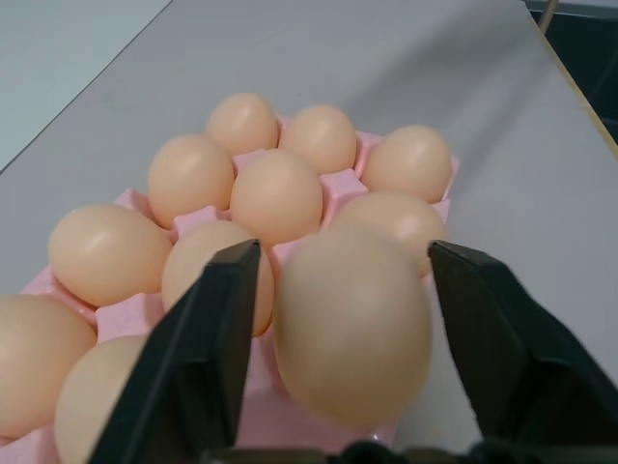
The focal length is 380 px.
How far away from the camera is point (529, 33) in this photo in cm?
34.4

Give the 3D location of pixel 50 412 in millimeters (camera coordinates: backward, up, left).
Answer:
(-111, -53, 76)

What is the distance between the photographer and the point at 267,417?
0.101 meters

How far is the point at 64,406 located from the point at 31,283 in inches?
2.34

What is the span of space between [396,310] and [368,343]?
0.010m

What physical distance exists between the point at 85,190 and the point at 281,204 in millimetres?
140

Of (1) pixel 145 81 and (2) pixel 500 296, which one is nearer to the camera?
(2) pixel 500 296

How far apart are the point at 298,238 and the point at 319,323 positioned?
0.064 metres

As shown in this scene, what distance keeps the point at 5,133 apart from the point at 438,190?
0.289 metres

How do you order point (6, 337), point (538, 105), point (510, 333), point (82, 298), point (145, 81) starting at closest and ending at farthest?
1. point (510, 333)
2. point (6, 337)
3. point (82, 298)
4. point (538, 105)
5. point (145, 81)

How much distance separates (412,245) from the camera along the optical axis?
5.09 inches

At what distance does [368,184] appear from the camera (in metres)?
0.173

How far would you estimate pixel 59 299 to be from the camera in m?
0.132

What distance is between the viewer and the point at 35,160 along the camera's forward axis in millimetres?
241

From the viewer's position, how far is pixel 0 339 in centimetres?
11.2

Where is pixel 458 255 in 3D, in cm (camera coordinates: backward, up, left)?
(-8.8, -0.5, -3.5)

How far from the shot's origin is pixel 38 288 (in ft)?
0.439

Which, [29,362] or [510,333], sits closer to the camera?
[510,333]

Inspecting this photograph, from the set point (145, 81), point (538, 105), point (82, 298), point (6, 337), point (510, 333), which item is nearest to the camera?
point (510, 333)

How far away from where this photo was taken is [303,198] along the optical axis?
0.502 feet

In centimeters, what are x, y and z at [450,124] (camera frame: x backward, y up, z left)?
(-25.0, 7.3, -9.4)

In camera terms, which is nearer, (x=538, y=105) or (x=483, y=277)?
(x=483, y=277)

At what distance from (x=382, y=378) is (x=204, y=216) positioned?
102mm
